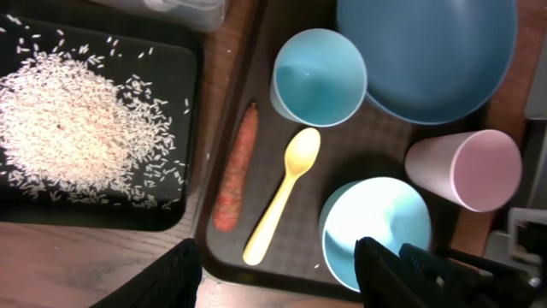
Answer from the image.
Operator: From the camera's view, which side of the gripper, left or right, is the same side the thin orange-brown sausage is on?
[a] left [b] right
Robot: [a] left
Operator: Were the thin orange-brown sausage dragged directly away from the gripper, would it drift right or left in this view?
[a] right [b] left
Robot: [b] left
